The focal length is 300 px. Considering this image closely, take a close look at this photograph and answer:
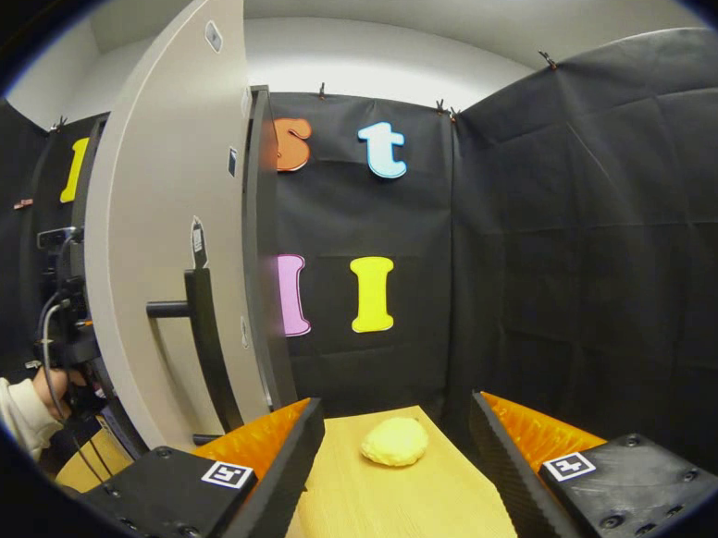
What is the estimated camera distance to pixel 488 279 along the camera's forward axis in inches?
34.09

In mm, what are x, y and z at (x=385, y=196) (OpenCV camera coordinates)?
(89, -289, 1007)

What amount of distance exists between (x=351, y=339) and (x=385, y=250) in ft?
1.22

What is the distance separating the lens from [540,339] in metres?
0.64

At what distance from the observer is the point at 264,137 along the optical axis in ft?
1.45

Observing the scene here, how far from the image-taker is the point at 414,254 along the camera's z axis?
104.4 cm

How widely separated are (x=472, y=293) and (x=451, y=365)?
0.35 metres

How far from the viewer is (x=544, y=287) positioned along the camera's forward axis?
0.64 m

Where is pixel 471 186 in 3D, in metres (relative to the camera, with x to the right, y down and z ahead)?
(0.387, -0.330, 0.943)

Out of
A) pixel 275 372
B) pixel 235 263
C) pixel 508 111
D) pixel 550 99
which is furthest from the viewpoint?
pixel 508 111

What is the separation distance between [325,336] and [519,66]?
8.239 ft

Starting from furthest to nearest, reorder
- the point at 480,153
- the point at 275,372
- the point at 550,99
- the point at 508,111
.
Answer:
1. the point at 480,153
2. the point at 508,111
3. the point at 550,99
4. the point at 275,372

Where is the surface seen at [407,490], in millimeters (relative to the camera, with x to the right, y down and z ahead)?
(88, 556, 471)

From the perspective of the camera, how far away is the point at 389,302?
103.6cm

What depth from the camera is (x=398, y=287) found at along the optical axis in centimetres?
104.0

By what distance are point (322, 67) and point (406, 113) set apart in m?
0.50

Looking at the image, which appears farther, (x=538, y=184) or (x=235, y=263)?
(x=538, y=184)

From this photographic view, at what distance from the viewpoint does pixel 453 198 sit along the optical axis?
1.05 meters

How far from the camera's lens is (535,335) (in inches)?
26.20

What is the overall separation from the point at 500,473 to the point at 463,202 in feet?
3.41

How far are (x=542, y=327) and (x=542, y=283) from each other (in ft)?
0.43

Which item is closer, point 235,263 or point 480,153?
point 235,263

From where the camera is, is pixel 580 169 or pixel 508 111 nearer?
pixel 580 169
